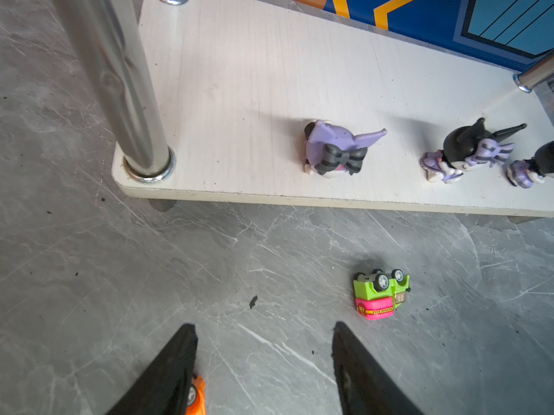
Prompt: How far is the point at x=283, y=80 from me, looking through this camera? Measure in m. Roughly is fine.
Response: 0.21 metres

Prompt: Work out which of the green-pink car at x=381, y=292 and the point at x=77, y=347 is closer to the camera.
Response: the point at x=77, y=347

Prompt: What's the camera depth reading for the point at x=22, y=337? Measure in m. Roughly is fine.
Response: 0.15 metres

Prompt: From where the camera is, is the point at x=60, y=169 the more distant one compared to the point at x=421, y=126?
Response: no

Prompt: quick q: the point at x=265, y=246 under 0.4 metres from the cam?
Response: yes

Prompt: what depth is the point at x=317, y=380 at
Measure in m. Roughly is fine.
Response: 0.20 metres

